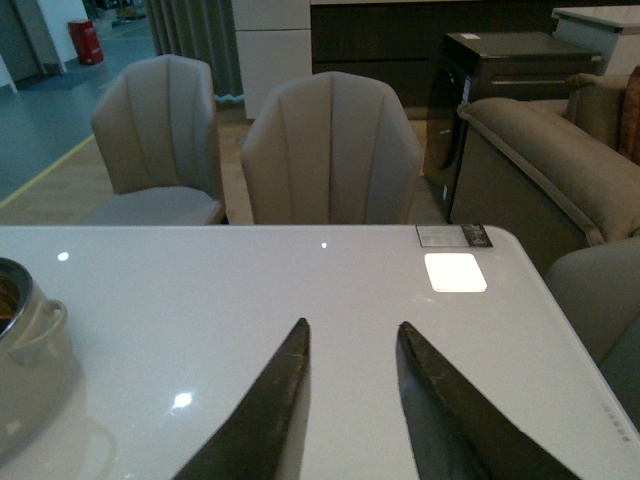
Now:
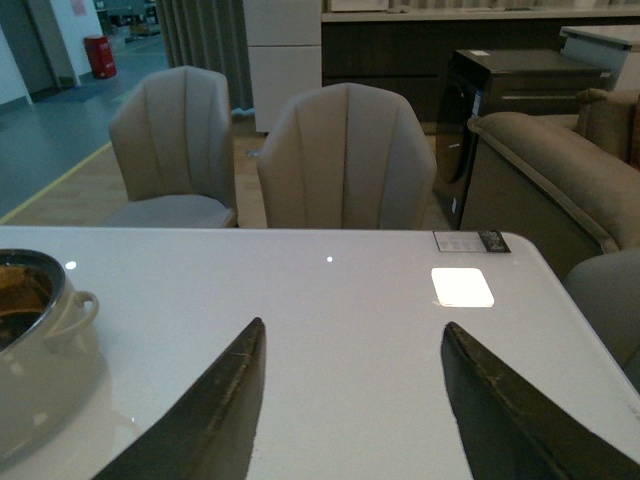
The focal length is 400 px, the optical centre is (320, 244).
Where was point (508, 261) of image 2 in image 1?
[490, 256]
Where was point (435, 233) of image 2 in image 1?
[418, 227]
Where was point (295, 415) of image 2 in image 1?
hidden
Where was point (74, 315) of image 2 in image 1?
[43, 324]
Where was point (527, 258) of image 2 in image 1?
[509, 252]
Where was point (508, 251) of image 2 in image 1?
[490, 245]
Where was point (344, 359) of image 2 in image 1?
[322, 359]
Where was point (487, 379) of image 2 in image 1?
on the gripper
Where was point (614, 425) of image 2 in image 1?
[587, 422]
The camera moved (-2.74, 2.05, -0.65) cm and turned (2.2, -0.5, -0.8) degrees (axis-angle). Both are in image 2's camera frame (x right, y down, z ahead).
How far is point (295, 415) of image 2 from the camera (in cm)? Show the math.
Match in image 1: hidden, so can't triangulate
Estimated depth ≈ 46.9 cm
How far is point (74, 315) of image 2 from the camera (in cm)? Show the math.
Match in image 1: (43, 324)
Lens distortion: small
With the camera's turn undone = (43, 324) rotated by (-2.2, 0.5, 0.8) degrees = (45, 336)
Shift in x = 45 − 74 = -29 px
Pixels from centre = 45 − 320 = -275 px
Depth = (focal length × move right − pixels from centre × move ahead) ÷ shift = (400 × (-2.74) − (-275) × (-0.65)) ÷ (-29) = (-1096 − 178.75) ÷ (-29) = -1274.75 ÷ (-29) = 44.0 cm
